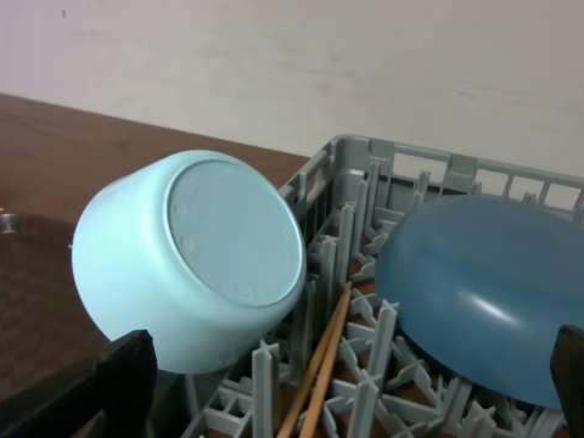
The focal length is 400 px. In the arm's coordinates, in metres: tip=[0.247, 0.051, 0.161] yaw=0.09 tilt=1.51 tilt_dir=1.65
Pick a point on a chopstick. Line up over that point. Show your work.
Chopstick: pixel (340, 312)
Spot straight below the gripper: below the image
Offset right in the image ≈ 0.001 m
Offset up in the image ≈ 0.177 m
Image right, in the arm's axes = (cos(yaw), sin(yaw)) = (cos(0.09), sin(0.09)) = (0.996, 0.090)
Image up, in the arm's axes = (-sin(yaw), cos(yaw)) = (-0.090, 0.996)
Move = offset right · image right + offset up · image up = 0.001 · (0.996, 0.090) + 0.177 · (-0.090, 0.996) = (-0.015, 0.176) m
New position = tip + move = (0.247, 0.051) + (-0.015, 0.176) = (0.232, 0.227) m
Length of the move = √((-0.015)² + 0.176²) = 0.177 m
Already lined up (within 0.02 m)? 0.177 ≥ 0.02, so no
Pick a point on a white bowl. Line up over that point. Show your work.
White bowl: pixel (189, 260)
Spot straight below the gripper: below the image
Offset right in the image ≈ -0.068 m
Offset up in the image ≈ 0.071 m
Image right, in the arm's axes = (cos(yaw), sin(yaw)) = (cos(0.09), sin(0.09)) = (0.996, 0.090)
Image up, in the arm's axes = (-sin(yaw), cos(yaw)) = (-0.090, 0.996)
Move = offset right · image right + offset up · image up = -0.068 · (0.996, 0.090) + 0.071 · (-0.090, 0.996) = (-0.074, 0.065) m
New position = tip + move = (0.247, 0.051) + (-0.074, 0.065) = (0.173, 0.116) m
Length of the move = √((-0.074)² + 0.065²) = 0.098 m
Already lined up (within 0.02 m)? 0.098 ≥ 0.02, so no
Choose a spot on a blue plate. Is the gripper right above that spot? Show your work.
Blue plate: pixel (497, 273)
Spot straight below the gripper: below the image
Offset right in the image ≈ 0.092 m
Offset up in the image ≈ 0.126 m
Image right, in the arm's axes = (cos(yaw), sin(yaw)) = (cos(0.09), sin(0.09)) = (0.996, 0.090)
Image up, in the arm's axes = (-sin(yaw), cos(yaw)) = (-0.090, 0.996)
Move = offset right · image right + offset up · image up = 0.092 · (0.996, 0.090) + 0.126 · (-0.090, 0.996) = (0.080, 0.134) m
New position = tip + move = (0.247, 0.051) + (0.080, 0.134) = (0.327, 0.185) m
Length of the move = √(0.080² + 0.134²) = 0.156 m
Lined up (within 0.02 m)? 0.156 ≥ 0.02, so no
